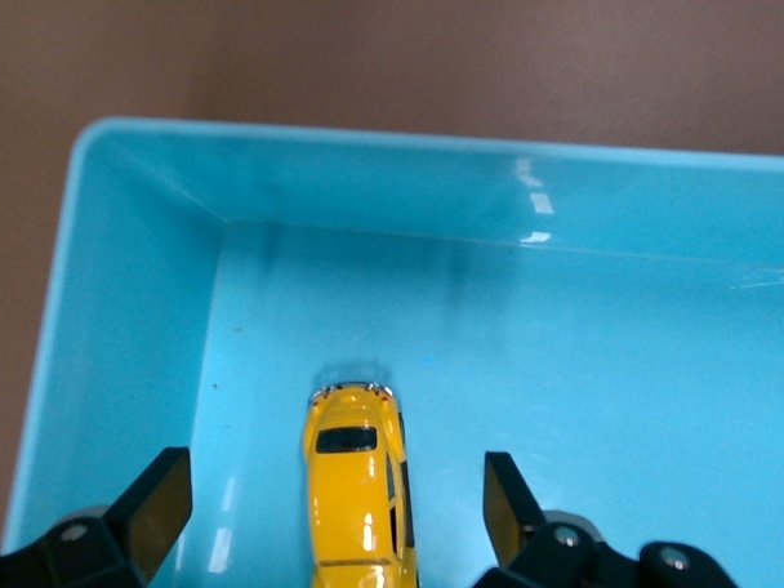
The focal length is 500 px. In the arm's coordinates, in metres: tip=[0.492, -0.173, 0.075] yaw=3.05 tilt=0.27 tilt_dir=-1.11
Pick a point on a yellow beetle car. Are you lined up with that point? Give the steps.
Yellow beetle car: pixel (356, 485)
Where the gripper would land: (365, 432)
Gap right in the picture ≈ -0.004 m
Gap up in the picture ≈ -0.021 m
Picture right, in the arm's axes = (cos(yaw), sin(yaw)) = (cos(3.05), sin(3.05)) = (-0.996, 0.091)
Picture up, in the arm's axes = (-sin(yaw), cos(yaw)) = (-0.091, -0.996)
Move = gap right × picture right + gap up × picture up = -0.004 × (-0.996, 0.091) + (-0.021) × (-0.091, -0.996) = (0.006, 0.021) m
Target = tip + move = (0.492, -0.173) + (0.006, 0.021) = (0.498, -0.152) m
Distance to move = √(0.006² + 0.021²) = 0.022 m
Lined up (within 0.02 m)? 0.022 ≥ 0.02, so no
